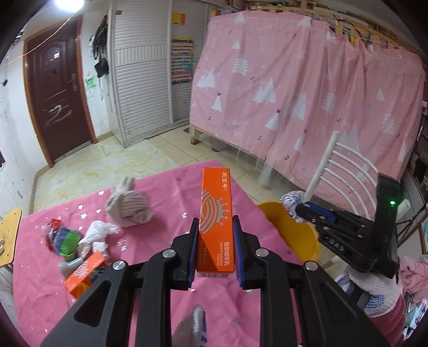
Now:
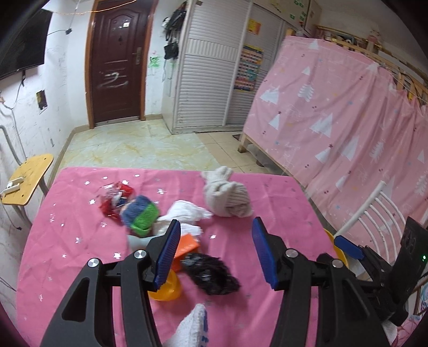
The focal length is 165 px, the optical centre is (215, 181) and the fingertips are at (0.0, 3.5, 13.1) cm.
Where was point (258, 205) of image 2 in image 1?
[168, 204]
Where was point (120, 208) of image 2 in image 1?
[53, 241]
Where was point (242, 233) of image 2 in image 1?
[150, 238]
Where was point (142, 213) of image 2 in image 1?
[64, 242]
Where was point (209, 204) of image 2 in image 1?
[111, 218]
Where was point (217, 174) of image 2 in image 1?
[120, 186]
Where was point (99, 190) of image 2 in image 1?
[41, 231]
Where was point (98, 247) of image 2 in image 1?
[50, 277]
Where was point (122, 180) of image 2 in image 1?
[58, 216]
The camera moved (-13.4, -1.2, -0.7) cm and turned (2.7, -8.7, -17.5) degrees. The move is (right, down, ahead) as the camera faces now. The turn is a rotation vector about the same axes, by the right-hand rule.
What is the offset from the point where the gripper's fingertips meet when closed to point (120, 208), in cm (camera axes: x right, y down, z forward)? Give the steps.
Match in image 1: (53, 241)
Lens distortion: too large to triangulate
Depth ≈ 21.8 cm
Right of the camera ≈ -14.4 cm
Down from the camera ≈ 4.1 cm
From the fingertips = (right, down, depth) − fingertips = (-14.4, 4.1, 21.8) − (0.0, 3.5, 13.1) = (-14.4, 0.6, 8.7) cm
If I closed now, would that point be between the fingertips? no
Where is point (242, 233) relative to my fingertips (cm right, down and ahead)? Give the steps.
Match in image 1: (150, 238)
Lens distortion: too large to triangulate
Depth ≈ 25.1 cm
Right of the camera ≈ 4.4 cm
Down from the camera ≈ 8.3 cm
From the fingertips = (right, down, depth) − fingertips = (4.4, 8.3, 25.1) − (0.0, 3.5, 13.1) = (4.4, 4.8, 12.0) cm
If I closed now, would that point be between the fingertips? no
